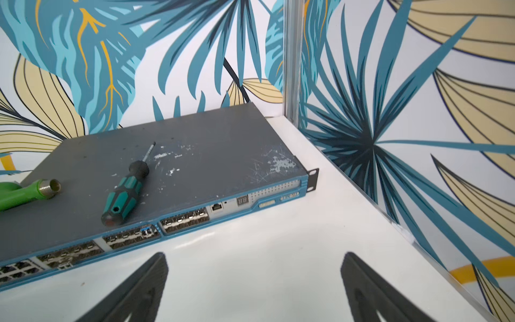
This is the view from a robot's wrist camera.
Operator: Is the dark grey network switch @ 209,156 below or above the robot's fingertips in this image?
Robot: Above
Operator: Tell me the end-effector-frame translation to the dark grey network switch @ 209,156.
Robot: 0.078 metres to the left, 0.048 metres down and 0.218 metres forward
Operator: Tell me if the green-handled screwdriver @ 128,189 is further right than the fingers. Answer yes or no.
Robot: No
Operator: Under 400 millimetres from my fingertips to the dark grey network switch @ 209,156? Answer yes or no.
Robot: Yes
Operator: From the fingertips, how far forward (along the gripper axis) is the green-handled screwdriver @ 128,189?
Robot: About 0.123 metres
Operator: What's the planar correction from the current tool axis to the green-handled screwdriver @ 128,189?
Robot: 0.159 metres to the left and 0.046 metres down
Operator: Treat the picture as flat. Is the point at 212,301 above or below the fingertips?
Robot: Below
